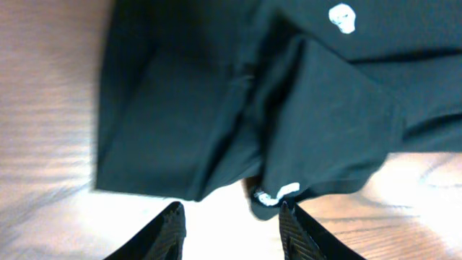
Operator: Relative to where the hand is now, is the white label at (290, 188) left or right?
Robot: Confirmed: right.
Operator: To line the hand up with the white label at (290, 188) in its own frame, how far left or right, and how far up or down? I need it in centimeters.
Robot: Go 5 centimeters to the right and 6 centimeters down.
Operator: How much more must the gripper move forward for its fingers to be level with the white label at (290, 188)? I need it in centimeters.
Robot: About 9 centimeters.
